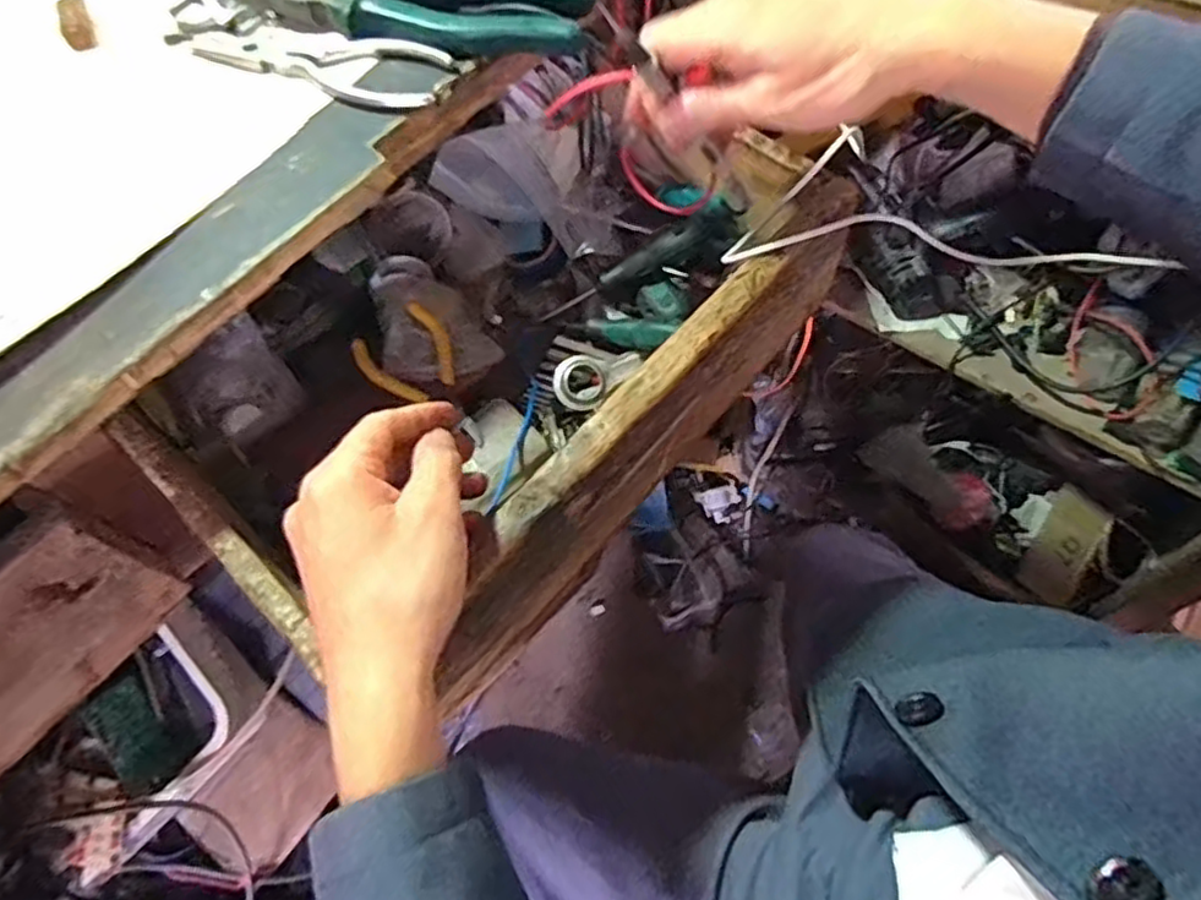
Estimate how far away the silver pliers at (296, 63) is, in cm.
44.2
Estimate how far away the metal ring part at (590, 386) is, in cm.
53.0
